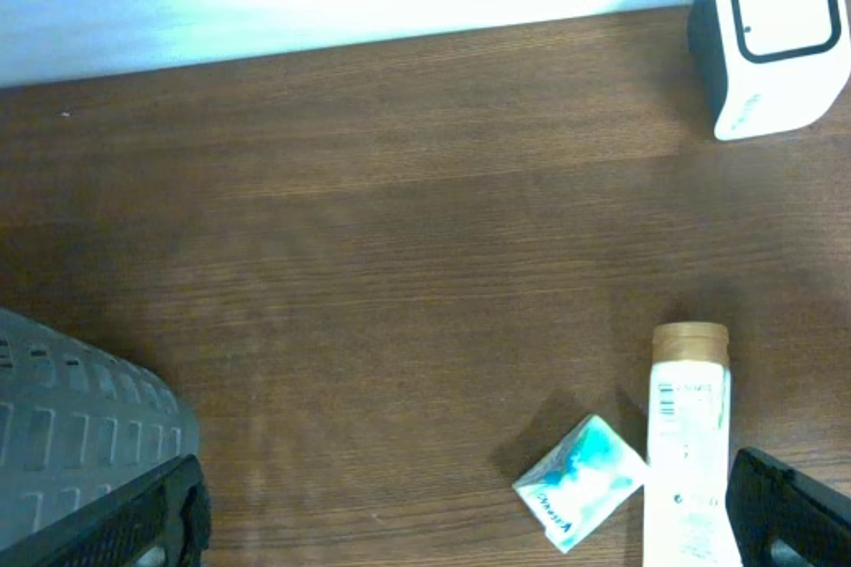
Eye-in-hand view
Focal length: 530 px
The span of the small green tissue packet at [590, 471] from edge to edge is 7 centimetres.
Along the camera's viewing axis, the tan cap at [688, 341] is 35 centimetres out.
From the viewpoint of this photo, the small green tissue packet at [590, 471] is 33 centimetres away.
